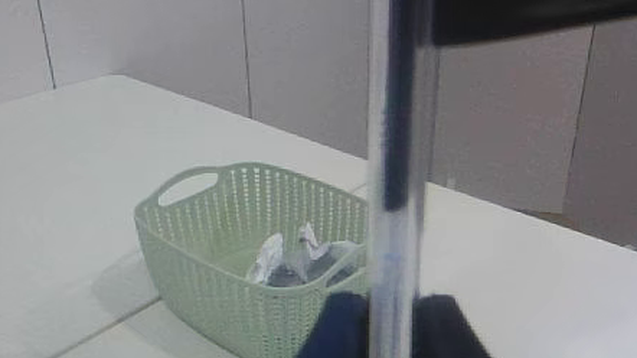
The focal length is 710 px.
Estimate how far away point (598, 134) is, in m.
1.875
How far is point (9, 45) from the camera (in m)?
1.104
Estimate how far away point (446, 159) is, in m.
2.187
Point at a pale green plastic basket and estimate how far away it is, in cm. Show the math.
Pixel: (202, 240)
Edge pixels: (181, 316), (317, 182)
Span in the image = √((317 - 181)² + (316 - 182)²) = 191 px
Actual span ≈ 17.1 cm
Distance from the camera = focal length × actual span / span in the image = 710 × 17.1 / 191 = 63.6 cm
